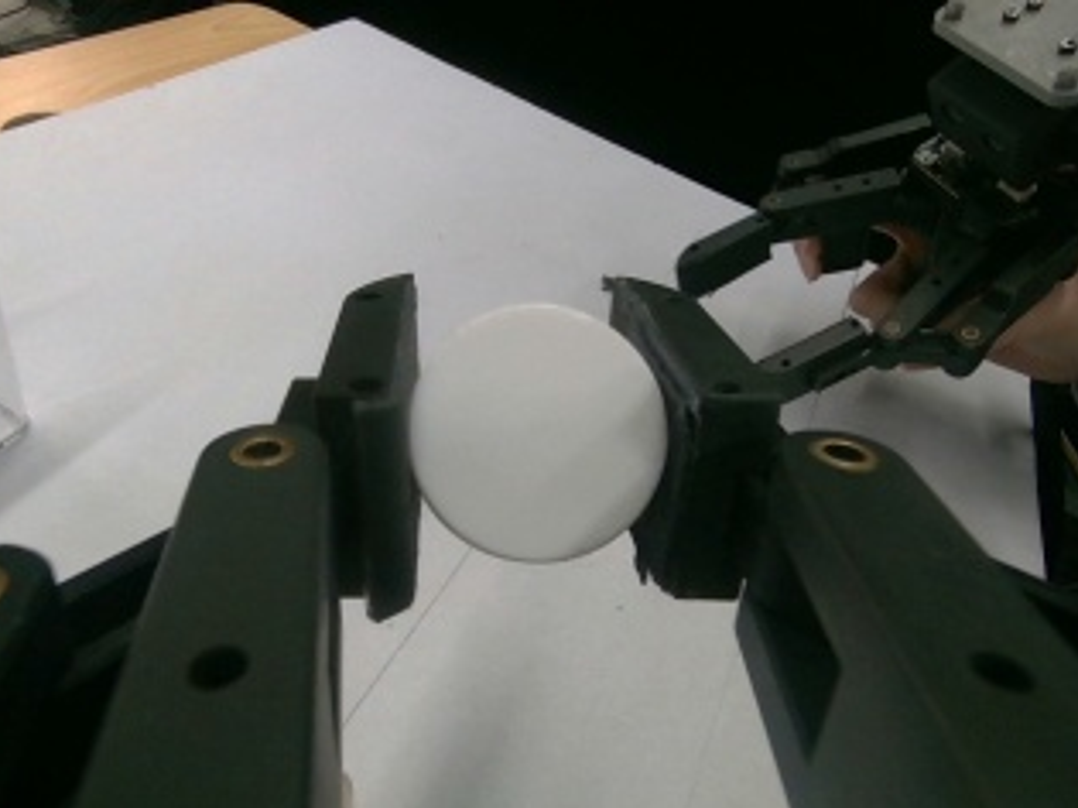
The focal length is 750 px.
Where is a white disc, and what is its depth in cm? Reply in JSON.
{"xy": [539, 429], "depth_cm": 9.3}
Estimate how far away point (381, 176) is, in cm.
40.4
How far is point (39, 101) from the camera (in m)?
0.417
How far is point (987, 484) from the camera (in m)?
0.340
